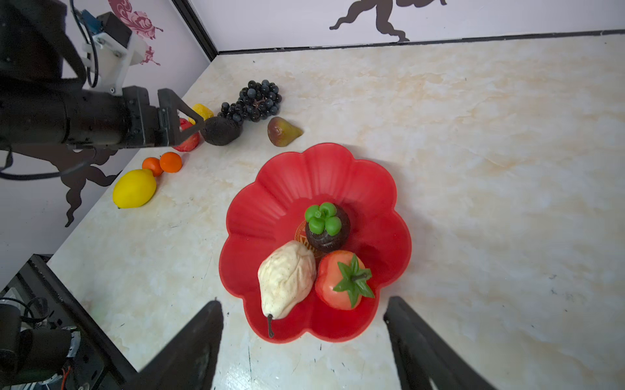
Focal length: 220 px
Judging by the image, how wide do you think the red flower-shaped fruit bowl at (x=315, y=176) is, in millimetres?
Approximately 241mm
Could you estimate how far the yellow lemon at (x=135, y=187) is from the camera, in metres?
Approximately 0.454m
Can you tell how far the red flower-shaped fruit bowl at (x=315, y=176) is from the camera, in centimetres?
Approximately 36.0cm
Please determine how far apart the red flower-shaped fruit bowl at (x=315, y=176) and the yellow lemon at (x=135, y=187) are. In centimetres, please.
Approximately 38.1cm
